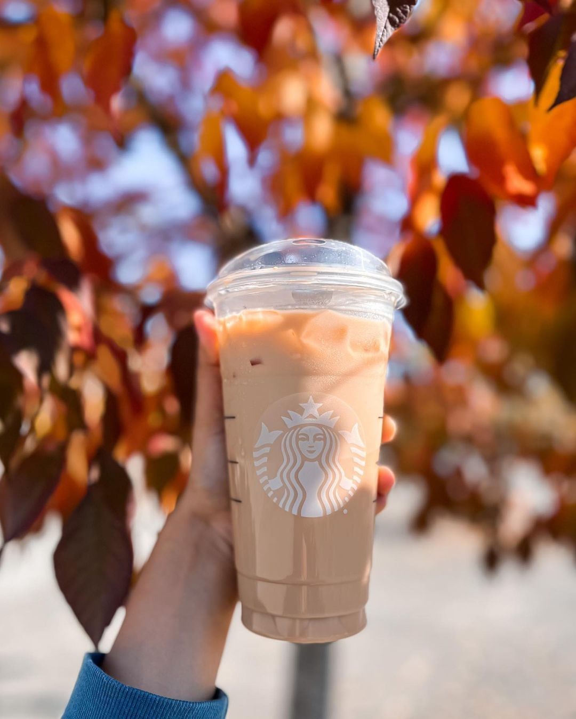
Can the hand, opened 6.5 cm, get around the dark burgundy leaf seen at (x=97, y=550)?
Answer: Yes.
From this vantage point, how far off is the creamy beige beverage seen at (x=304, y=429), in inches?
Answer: Around 18.3 in.
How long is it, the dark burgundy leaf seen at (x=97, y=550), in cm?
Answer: Around 8.8 cm.
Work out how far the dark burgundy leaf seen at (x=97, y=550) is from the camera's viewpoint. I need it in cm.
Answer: Around 45.1 cm.
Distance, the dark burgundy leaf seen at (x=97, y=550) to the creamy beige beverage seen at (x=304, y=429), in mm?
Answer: Around 111 mm.
